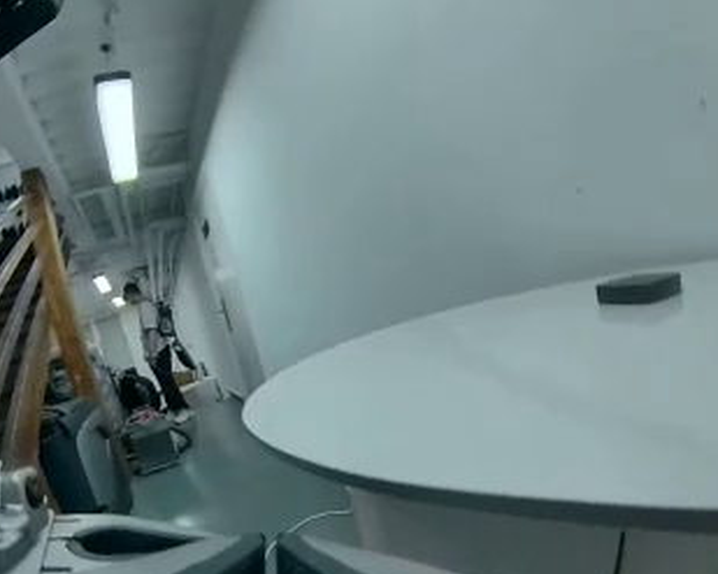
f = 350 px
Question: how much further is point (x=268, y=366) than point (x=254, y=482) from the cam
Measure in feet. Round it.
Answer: roughly 3 feet

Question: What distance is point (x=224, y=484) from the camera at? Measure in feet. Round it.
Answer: roughly 6 feet

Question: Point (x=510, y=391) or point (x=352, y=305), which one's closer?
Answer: point (x=510, y=391)

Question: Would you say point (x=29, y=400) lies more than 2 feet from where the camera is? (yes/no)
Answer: yes

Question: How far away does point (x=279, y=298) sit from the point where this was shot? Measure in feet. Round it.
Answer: roughly 7 feet

